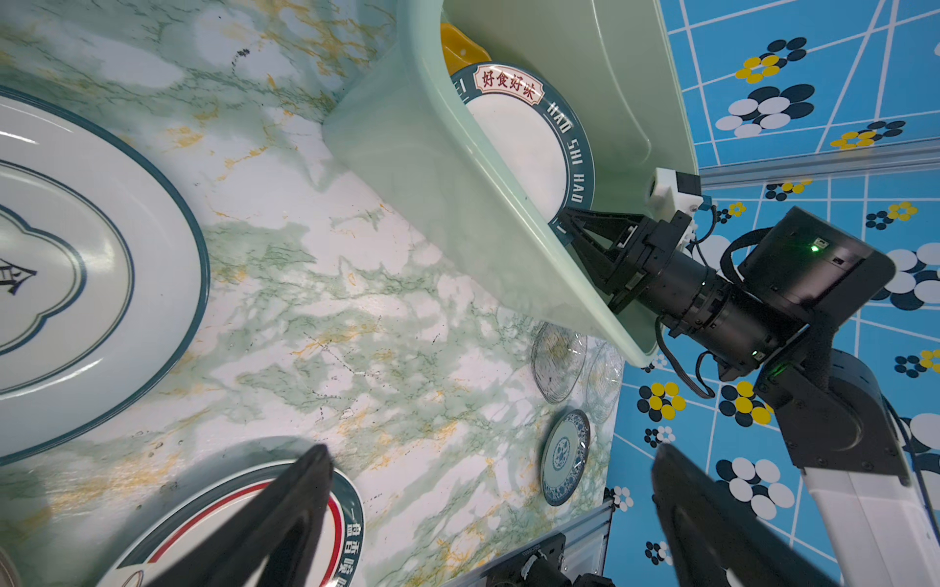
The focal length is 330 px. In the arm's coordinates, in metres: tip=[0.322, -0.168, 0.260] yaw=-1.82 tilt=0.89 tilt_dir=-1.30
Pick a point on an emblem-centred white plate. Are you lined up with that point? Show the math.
Emblem-centred white plate: at (103, 247)
Spot straight below the gripper: (262, 328)
Gap right in the picture ≈ -0.079 m
Gap up in the picture ≈ 0.059 m
Picture right, in the arm's axes = (cos(yaw), sin(yaw)) = (cos(-1.82), sin(-1.82)) = (-0.247, -0.969)
Picture up, in the arm's axes = (-sin(yaw), cos(yaw)) = (0.969, -0.247)
Move = gap right × picture right + gap up × picture up = -0.079 × (-0.247, -0.969) + 0.059 × (0.969, -0.247) = (0.077, 0.062) m
New position = tip + move = (0.322, -0.168) + (0.077, 0.062) = (0.399, -0.106) m
Distance to move = √(0.077² + 0.062²) = 0.099 m
Lined up (within 0.02 m)? 0.099 ≥ 0.02, so no
